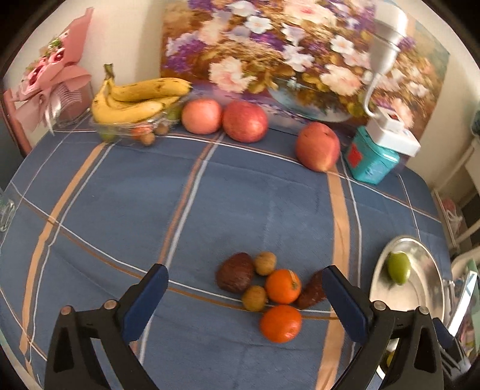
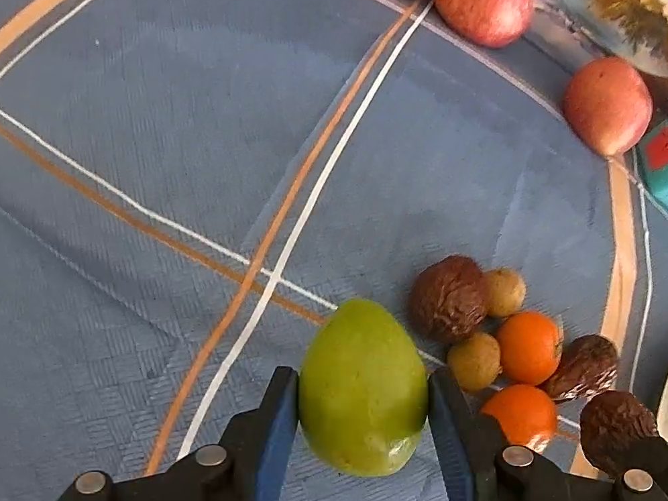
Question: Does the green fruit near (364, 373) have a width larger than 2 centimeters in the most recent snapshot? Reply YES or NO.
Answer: YES

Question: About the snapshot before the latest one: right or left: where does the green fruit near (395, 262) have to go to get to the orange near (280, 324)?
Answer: left

